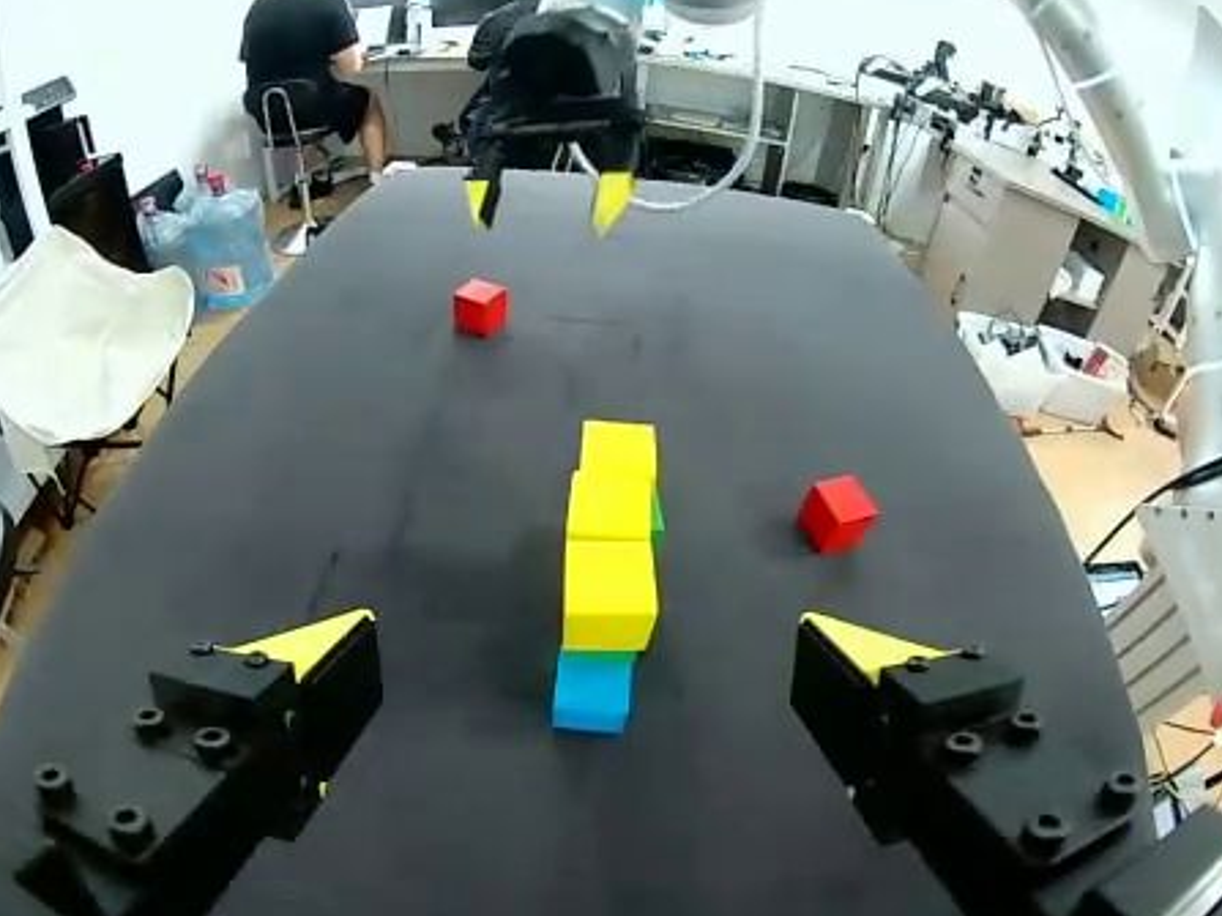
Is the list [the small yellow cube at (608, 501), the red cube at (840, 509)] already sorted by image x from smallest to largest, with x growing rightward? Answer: yes
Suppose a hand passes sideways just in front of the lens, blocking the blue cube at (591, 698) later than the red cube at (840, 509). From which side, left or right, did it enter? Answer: right
